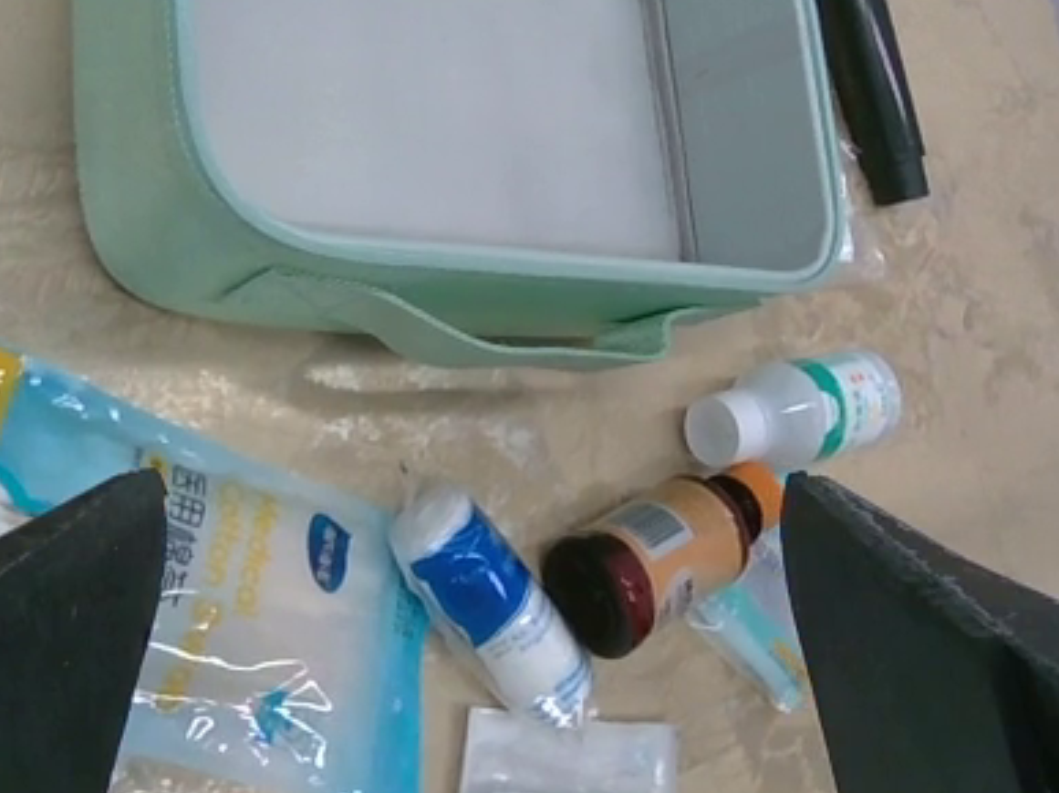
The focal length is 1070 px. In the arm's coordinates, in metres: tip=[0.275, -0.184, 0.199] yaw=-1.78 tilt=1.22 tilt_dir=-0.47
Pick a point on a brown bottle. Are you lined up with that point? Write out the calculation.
Brown bottle: pixel (660, 553)
Going straight down, the gripper lands at: (98, 564)
Error right in the picture ≈ 0.171 m
Error up in the picture ≈ 0.009 m
Picture right, in the arm's axes = (cos(yaw), sin(yaw)) = (cos(-1.78), sin(-1.78)) = (-0.208, -0.978)
Picture up, in the arm's axes = (-sin(yaw), cos(yaw)) = (0.978, -0.208)
Move = error right * picture right + error up * picture up = 0.171 * (-0.208, -0.978) + 0.009 * (0.978, -0.208) = (-0.027, -0.169) m
Target = tip + move = (0.275, -0.184) + (-0.027, -0.169) = (0.248, -0.353) m
Length of the move = sqrt((-0.027)^2 + (-0.169)^2) = 0.171 m
Lined up (within 0.02 m)? 0.171 >= 0.02, so no
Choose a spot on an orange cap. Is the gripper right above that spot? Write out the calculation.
Orange cap: pixel (751, 474)
Going straight down, the gripper lands at: (98, 564)
Error right in the picture ≈ 0.231 m
Error up in the picture ≈ 0.042 m
Picture right, in the arm's axes = (cos(yaw), sin(yaw)) = (cos(-1.78), sin(-1.78)) = (-0.208, -0.978)
Picture up, in the arm's axes = (-sin(yaw), cos(yaw)) = (0.978, -0.208)
Move = error right * picture right + error up * picture up = 0.231 * (-0.208, -0.978) + 0.042 * (0.978, -0.208) = (-0.007, -0.235) m
Target = tip + move = (0.275, -0.184) + (-0.007, -0.235) = (0.268, -0.419) m
Length of the move = sqrt((-0.007)^2 + (-0.235)^2) = 0.235 m
Lined up (within 0.02 m)? 0.235 >= 0.02, so no
